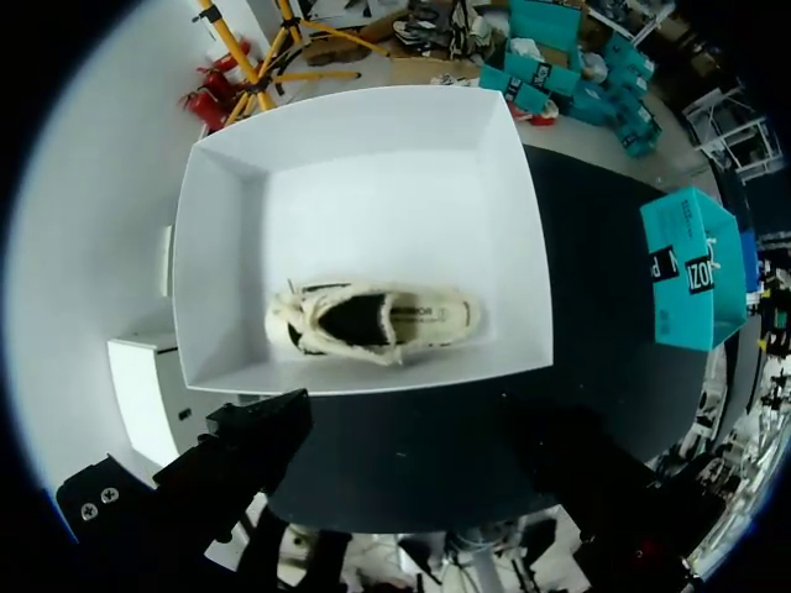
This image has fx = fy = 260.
The shoe at pixel (x=372, y=321) width? (in cm) Leave out the unit. 7.4
From the camera, how far is the plain white box at pixel (x=397, y=184)? (in cm) Leave out the unit. 33.9
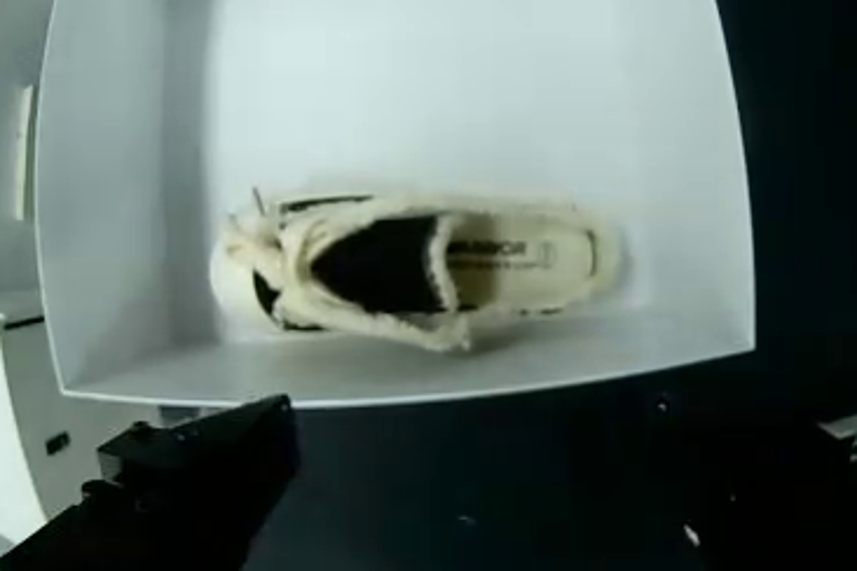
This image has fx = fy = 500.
From the camera, how far is the shoe at pixel (x=413, y=267)? (in cm) Leave out the unit. 27.8
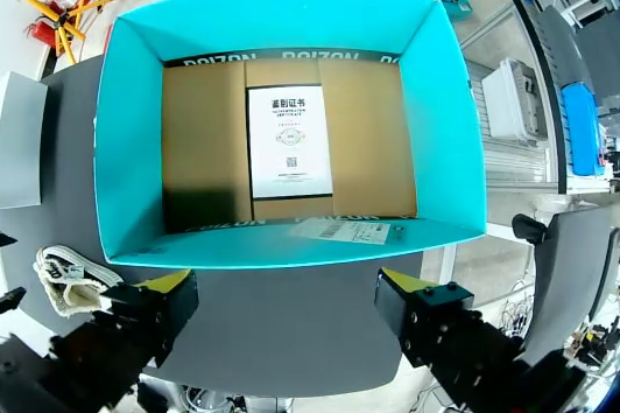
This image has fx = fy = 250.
From the camera, how far is the white card at pixel (x=289, y=144)? (in cm) Leave out the unit. 34.8
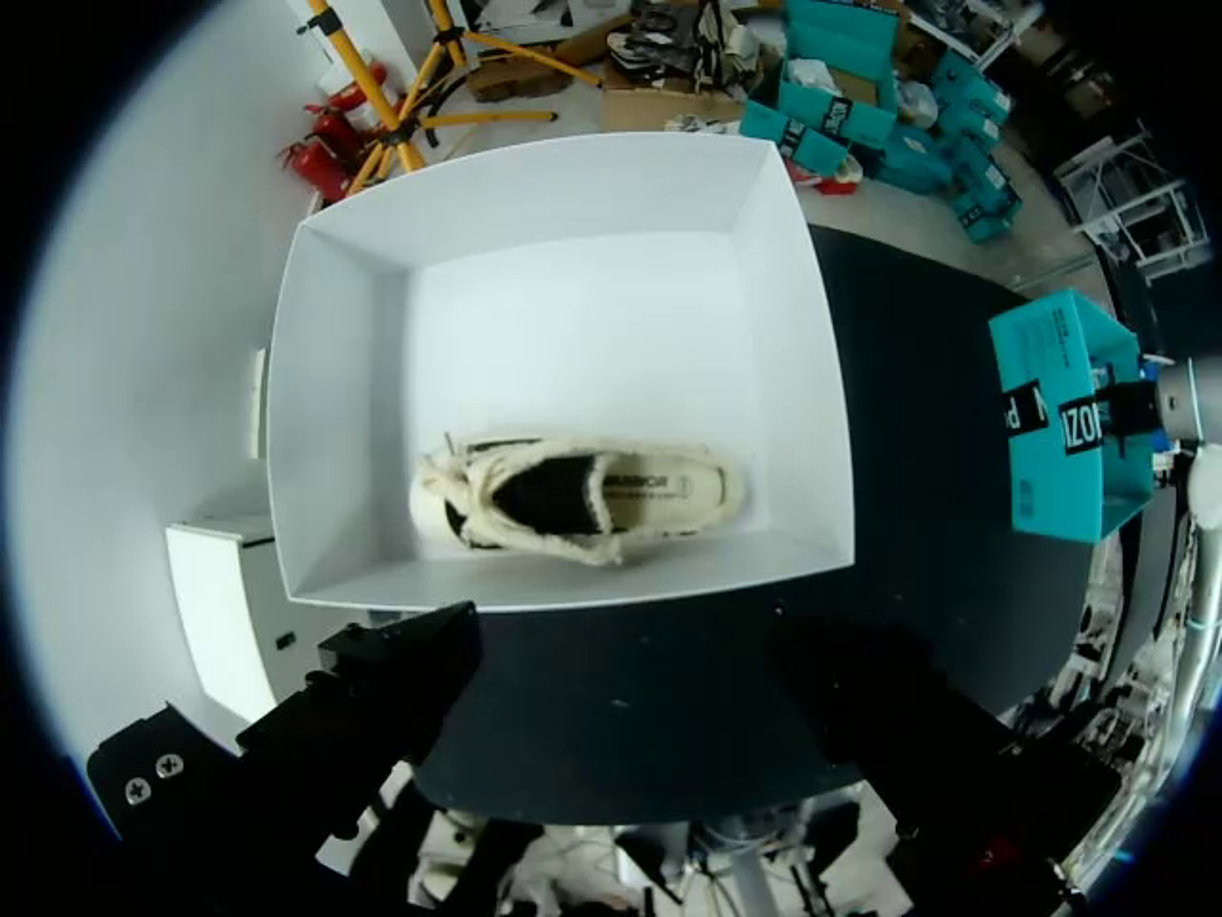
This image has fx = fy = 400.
From the camera, how far is the box at pixel (x=613, y=285)? (in cm) Leave out the unit. 33.9
